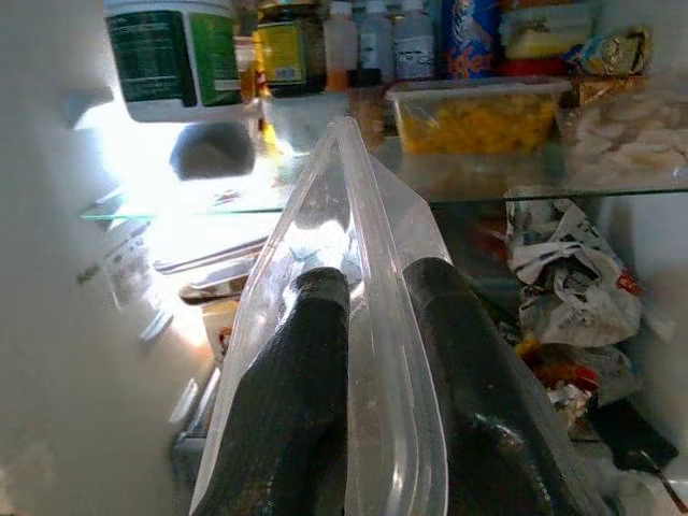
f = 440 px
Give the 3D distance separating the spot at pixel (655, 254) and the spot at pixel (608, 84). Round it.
6 inches.
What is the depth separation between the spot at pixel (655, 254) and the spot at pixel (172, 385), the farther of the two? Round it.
3 inches.
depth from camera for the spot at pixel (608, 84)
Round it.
16 inches.
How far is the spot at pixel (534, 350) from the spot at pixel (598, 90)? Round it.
10 inches.
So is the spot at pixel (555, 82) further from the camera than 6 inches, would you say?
Yes.
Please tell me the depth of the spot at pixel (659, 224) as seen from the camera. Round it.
15 inches.
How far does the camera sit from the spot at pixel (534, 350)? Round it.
16 inches.
